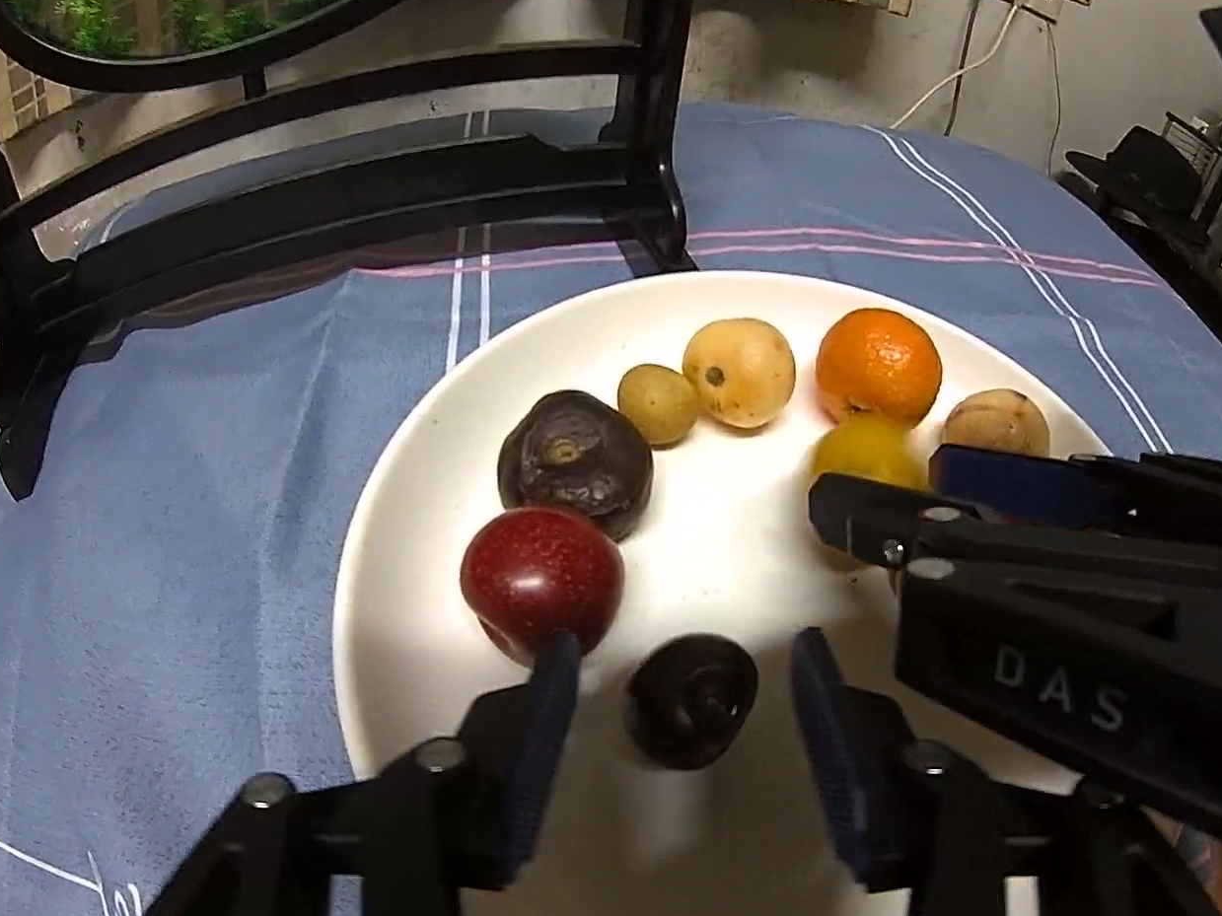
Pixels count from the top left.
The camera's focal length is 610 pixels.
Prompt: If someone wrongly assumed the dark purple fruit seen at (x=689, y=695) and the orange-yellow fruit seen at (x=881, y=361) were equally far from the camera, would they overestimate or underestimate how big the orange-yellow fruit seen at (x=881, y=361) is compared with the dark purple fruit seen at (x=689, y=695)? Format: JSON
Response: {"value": "underestimate"}

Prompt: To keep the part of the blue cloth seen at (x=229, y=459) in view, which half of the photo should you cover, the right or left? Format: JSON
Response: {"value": "right"}

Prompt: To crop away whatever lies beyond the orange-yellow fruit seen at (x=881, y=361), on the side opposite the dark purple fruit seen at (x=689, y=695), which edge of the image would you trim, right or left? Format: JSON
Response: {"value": "right"}

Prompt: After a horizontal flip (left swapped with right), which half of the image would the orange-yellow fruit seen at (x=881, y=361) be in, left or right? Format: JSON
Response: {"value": "left"}

